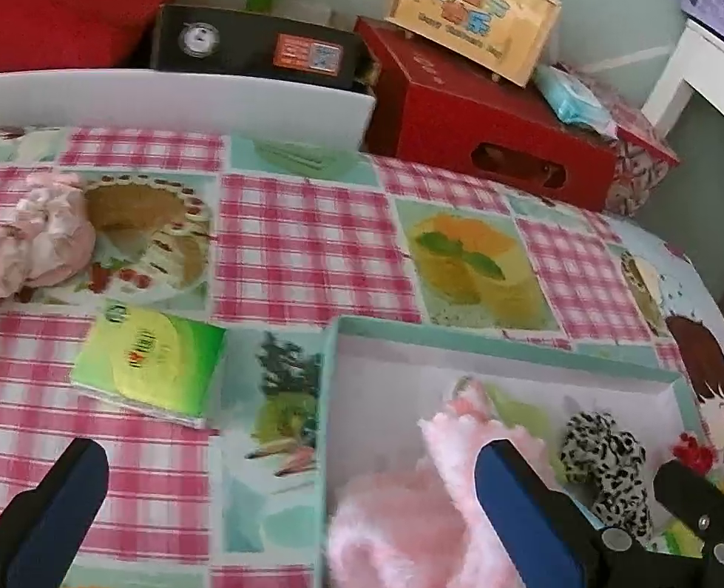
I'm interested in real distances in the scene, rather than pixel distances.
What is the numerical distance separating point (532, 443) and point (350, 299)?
141 millimetres

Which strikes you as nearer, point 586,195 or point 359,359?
point 359,359

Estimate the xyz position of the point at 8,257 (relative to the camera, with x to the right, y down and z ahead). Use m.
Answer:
(-0.174, -0.021, 0.176)

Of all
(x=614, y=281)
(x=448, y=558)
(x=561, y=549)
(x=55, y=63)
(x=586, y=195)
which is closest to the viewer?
(x=561, y=549)

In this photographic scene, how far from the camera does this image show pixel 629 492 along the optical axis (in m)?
0.20

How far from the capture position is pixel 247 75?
345mm

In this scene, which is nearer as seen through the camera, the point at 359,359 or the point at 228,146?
the point at 359,359

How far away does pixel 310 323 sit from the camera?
24.8 centimetres

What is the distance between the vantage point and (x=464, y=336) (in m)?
0.24

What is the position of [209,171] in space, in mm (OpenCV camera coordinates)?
(-104, -87, 297)

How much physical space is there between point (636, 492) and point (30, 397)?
1.041 feet

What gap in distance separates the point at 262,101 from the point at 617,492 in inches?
15.08

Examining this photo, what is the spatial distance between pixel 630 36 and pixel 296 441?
34.23 inches

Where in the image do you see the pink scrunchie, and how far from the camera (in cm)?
[32,247], 19.0 cm

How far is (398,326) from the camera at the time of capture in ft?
0.75

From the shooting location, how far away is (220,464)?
7.23 inches

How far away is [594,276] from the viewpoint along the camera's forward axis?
0.38 meters

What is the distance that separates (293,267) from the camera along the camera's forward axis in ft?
0.88
